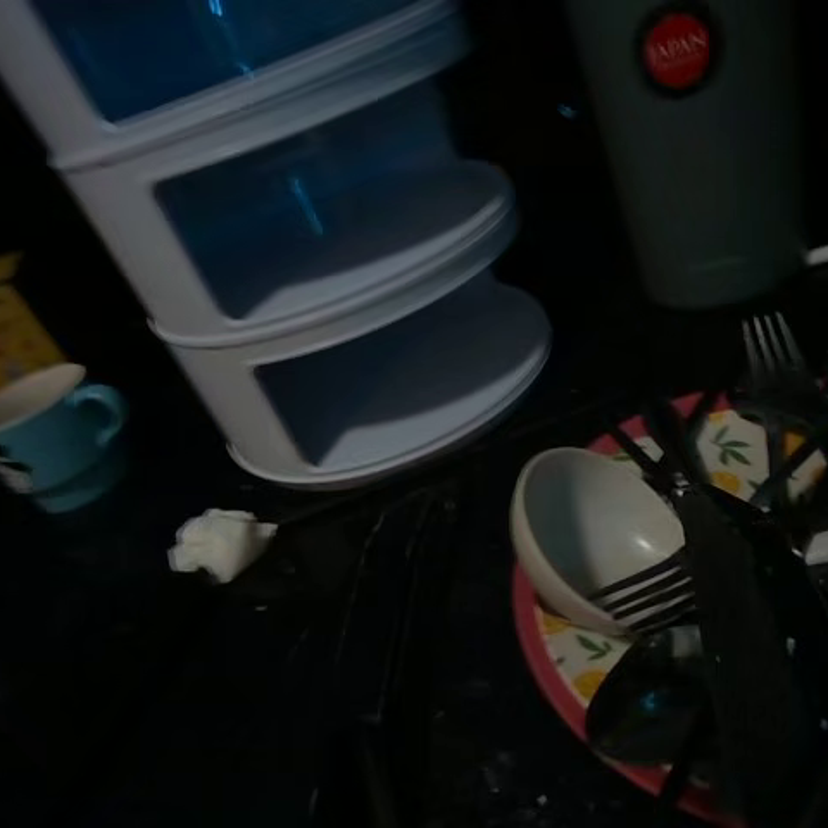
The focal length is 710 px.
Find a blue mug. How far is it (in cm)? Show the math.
Position in the image: (40, 433)
Edge pixels: (8, 384), (111, 487)
Size in pixels = √((111 - 8)² + (487 - 384)²) = 146 px
Real size ≈ 10.0 cm
Distance from the camera = focal length × real size / size in pixels = 710 × 10.0 / 146 = 48.6 cm
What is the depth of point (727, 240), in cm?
43.1
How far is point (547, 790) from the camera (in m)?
0.23
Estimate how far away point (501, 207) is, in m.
0.40
